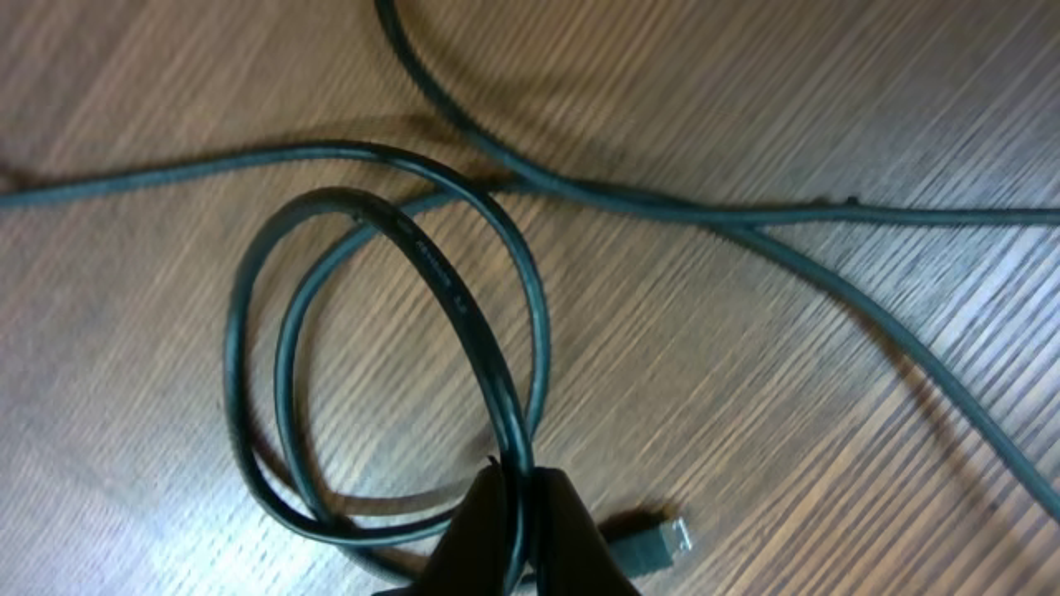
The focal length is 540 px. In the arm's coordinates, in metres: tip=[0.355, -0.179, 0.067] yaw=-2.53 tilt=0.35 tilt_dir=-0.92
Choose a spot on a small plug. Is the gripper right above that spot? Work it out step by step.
Small plug: pixel (658, 538)
Where the gripper would land: (528, 389)
Offset right in the image ≈ 0.042 m
Offset up in the image ≈ -0.048 m
Image right, in the arm's axes = (cos(yaw), sin(yaw)) = (cos(-2.53), sin(-2.53)) = (-0.819, -0.574)
Image up, in the arm's axes = (-sin(yaw), cos(yaw)) = (0.574, -0.819)
Move = offset right × image right + offset up × image up = 0.042 × (-0.819, -0.574) + (-0.048) × (0.574, -0.819) = (-0.062, 0.015) m
Target = tip + move = (0.355, -0.179) + (-0.062, 0.015) = (0.293, -0.164) m
Distance to move = √((-0.062)² + 0.015²) = 0.064 m
Lined up (within 0.02 m)? 0.064 ≥ 0.02, so no
